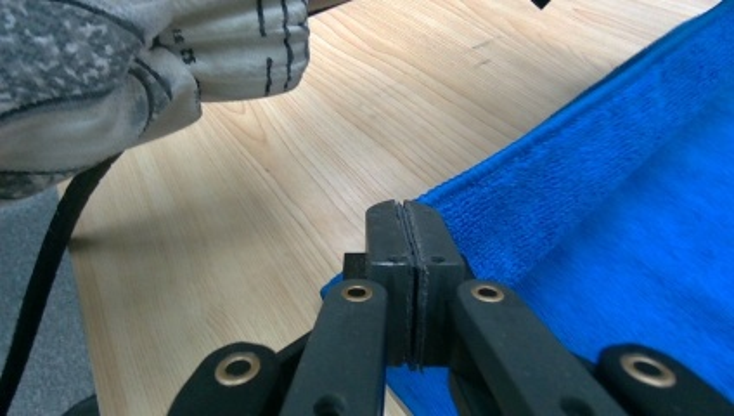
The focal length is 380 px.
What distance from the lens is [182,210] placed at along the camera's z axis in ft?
0.73

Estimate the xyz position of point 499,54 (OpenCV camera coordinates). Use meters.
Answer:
(0.104, -0.119, 0.292)

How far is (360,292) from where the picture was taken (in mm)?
72

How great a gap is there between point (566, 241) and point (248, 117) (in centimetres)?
22.0

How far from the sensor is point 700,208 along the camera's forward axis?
18.3 cm

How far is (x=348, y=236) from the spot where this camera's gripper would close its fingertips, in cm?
8.9

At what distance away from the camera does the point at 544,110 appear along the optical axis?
0.25 metres

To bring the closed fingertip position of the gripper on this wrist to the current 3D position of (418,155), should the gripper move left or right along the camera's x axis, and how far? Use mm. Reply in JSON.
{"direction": "right", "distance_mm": 23}

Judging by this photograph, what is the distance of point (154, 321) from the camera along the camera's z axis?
0.18 m

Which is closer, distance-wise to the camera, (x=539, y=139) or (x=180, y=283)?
(x=539, y=139)

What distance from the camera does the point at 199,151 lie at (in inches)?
9.99

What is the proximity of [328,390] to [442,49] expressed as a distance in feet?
1.00

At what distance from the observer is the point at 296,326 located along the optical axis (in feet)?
0.56

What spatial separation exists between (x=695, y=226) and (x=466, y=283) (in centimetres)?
17.3

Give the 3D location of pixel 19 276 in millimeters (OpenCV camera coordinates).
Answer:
(-911, 181, 983)

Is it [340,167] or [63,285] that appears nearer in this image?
[340,167]

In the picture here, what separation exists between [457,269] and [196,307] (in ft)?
0.49

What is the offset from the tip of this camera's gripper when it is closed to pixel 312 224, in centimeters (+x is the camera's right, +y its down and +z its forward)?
(-3.8, 0.3, 9.4)

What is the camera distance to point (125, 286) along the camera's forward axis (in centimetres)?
19.3

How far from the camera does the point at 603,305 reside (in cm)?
16.3

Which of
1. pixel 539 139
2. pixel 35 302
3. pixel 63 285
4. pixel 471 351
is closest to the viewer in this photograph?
pixel 471 351

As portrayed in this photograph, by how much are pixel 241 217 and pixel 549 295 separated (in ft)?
0.54

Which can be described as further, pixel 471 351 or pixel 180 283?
pixel 180 283

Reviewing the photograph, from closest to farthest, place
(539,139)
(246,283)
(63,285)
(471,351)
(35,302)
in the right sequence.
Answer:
1. (471,351)
2. (539,139)
3. (246,283)
4. (35,302)
5. (63,285)

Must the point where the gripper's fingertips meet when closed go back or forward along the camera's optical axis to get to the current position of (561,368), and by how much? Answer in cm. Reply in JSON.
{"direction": "back", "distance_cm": 6.2}

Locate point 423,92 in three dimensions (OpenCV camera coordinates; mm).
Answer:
(41, -83, 271)

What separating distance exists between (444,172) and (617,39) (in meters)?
0.20
